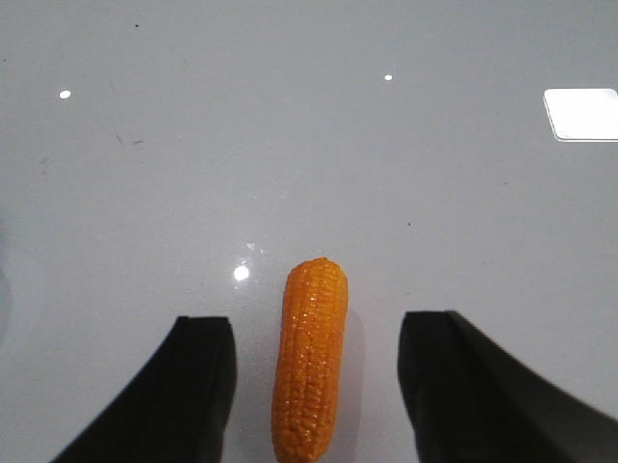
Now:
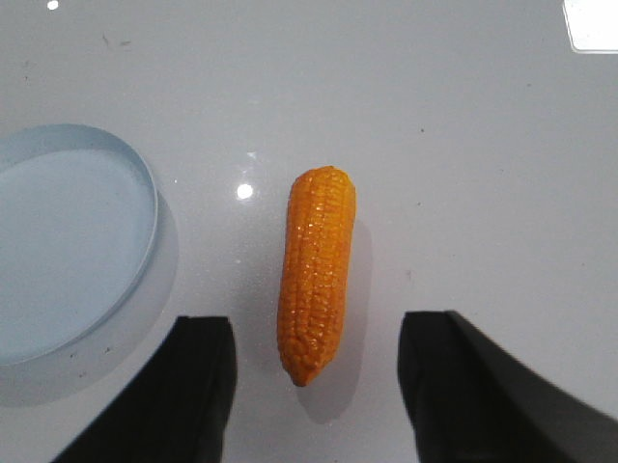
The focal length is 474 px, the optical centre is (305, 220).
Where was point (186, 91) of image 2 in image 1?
[192, 187]
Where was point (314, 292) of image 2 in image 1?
[308, 382]
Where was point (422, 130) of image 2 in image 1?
[409, 225]
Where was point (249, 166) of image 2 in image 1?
[248, 257]
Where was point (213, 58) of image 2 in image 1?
[218, 158]
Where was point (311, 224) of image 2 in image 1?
[305, 314]
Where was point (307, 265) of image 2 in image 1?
[301, 355]
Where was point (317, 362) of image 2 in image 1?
[310, 454]
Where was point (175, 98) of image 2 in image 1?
[181, 194]
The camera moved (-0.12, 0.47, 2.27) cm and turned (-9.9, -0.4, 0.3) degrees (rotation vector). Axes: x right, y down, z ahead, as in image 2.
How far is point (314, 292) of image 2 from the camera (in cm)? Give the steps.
In image 1: (308, 382)
Lens distortion: small
Without the rotation = (308, 382) rotated by (9.9, 0.4, -0.3) degrees = (312, 295)
Shift in y = 295 - 292 = 3 px, too small to triangulate
Estimated depth ≈ 26.9 cm
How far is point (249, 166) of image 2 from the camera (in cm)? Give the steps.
In image 1: (248, 257)
Lens distortion: small
Without the rotation = (248, 257) rotated by (9.9, 0.4, -0.3) degrees = (251, 175)
Shift in y = 175 - 166 = 9 px, too small to triangulate
Estimated depth ≈ 36.5 cm
